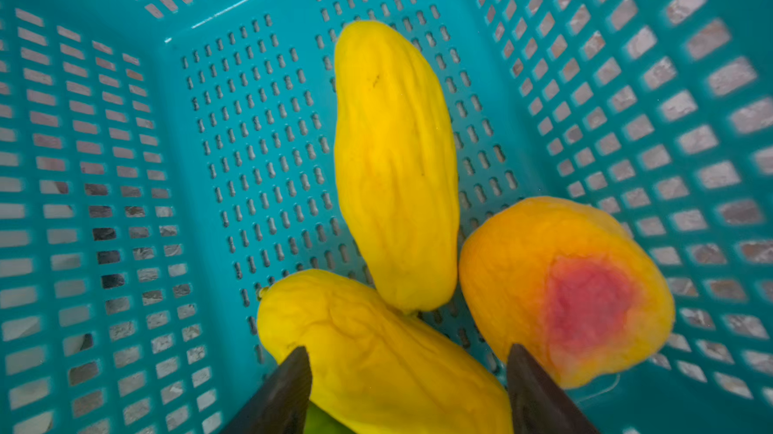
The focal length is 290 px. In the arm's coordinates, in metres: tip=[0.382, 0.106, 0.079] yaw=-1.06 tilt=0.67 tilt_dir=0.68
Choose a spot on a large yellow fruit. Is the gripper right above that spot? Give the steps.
Large yellow fruit: at (393, 147)
Going straight down, the gripper lands at: (414, 339)
Offset right in the image ≈ -0.008 m
Offset up in the image ≈ 0.074 m
Image right, in the arm's axes = (cos(yaw), sin(yaw)) = (cos(-1.06), sin(-1.06)) = (0.489, -0.872)
Image up, in the arm's axes = (-sin(yaw), cos(yaw)) = (0.872, 0.489)
Move = offset right × image right + offset up × image up = -0.008 × (0.489, -0.872) + 0.074 × (0.872, 0.489) = (0.061, 0.043) m
Target = tip + move = (0.382, 0.106) + (0.061, 0.043) = (0.443, 0.149) m
Distance to move = √(0.061² + 0.043²) = 0.075 m
Lined up (within 0.02 m)? 0.075 ≥ 0.02, so no
